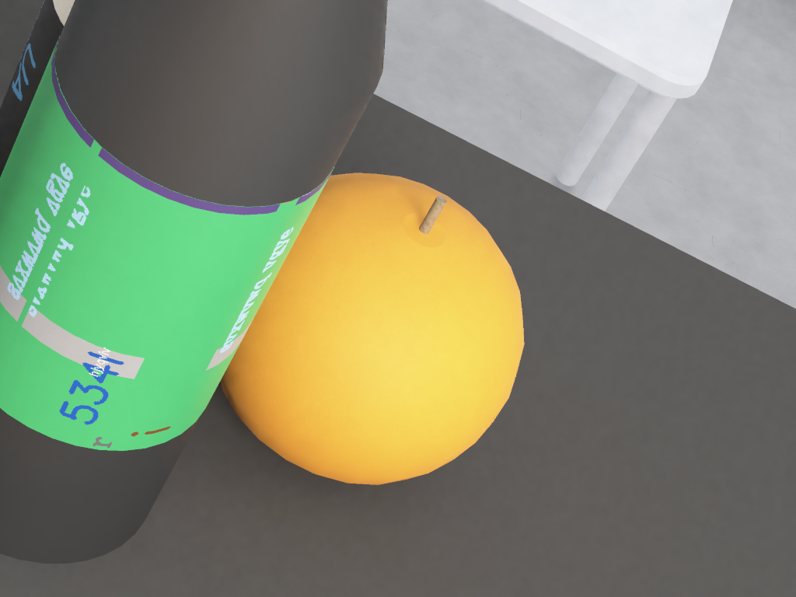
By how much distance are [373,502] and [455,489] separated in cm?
2.5

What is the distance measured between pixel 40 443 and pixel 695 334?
23.4cm

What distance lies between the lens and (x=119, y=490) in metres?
0.562

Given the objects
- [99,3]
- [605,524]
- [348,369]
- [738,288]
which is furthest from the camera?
[738,288]

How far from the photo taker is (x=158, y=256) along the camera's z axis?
508mm

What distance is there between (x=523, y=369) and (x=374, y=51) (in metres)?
0.199

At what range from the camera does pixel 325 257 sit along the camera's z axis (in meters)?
0.585

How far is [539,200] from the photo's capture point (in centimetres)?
73.3

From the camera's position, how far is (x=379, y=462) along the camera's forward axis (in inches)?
23.42

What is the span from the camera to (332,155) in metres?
0.508

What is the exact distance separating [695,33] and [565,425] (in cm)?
204.2

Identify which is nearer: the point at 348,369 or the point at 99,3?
the point at 99,3

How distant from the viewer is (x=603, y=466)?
2.192 ft

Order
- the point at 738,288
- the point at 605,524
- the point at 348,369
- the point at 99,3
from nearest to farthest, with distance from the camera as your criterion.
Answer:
the point at 99,3
the point at 348,369
the point at 605,524
the point at 738,288

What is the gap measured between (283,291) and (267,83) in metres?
0.111

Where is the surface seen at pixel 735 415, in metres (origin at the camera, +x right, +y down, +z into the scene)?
(0.091, 0.031, 0.703)

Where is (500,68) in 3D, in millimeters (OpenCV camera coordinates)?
(129, -292, 3306)

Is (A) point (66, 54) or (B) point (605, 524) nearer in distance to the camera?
(A) point (66, 54)

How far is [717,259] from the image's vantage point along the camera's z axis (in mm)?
3214

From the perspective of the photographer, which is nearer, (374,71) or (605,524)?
(374,71)

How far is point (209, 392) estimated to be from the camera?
0.557 meters

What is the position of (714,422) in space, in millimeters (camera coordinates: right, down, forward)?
(85, 33, 697)

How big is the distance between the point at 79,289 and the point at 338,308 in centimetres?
8.0
